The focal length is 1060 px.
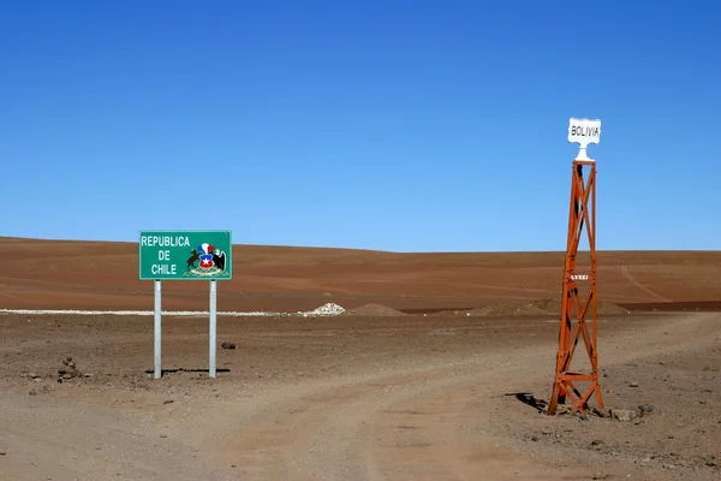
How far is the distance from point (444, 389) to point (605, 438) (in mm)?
4902

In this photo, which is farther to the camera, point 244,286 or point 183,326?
point 244,286

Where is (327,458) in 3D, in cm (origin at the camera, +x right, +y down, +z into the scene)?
(-34, 221, 1071)

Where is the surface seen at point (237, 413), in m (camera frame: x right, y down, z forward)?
(-1.65, 2.31, 14.13)

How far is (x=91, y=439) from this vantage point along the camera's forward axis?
1173cm

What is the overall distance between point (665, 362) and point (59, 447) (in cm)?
1449

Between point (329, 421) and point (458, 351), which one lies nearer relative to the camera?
point (329, 421)

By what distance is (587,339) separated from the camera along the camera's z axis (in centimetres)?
1416

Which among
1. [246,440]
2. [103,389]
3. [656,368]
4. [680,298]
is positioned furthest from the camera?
[680,298]

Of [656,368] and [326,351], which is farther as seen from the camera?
[326,351]

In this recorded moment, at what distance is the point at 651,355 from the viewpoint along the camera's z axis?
2377cm

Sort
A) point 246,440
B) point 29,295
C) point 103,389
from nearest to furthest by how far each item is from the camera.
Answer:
point 246,440
point 103,389
point 29,295

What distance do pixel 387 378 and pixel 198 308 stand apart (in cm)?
2973

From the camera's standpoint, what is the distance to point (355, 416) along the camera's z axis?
1372 centimetres

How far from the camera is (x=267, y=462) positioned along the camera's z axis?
10.6m

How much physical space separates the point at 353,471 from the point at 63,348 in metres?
16.6

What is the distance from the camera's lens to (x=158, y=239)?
62.9ft

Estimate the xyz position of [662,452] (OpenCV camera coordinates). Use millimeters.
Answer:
(3240, 2273, 11312)

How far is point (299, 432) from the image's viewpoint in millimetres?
12398

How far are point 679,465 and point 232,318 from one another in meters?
29.3

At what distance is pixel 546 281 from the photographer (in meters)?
77.0

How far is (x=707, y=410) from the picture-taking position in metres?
14.5

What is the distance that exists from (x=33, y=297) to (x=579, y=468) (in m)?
45.2
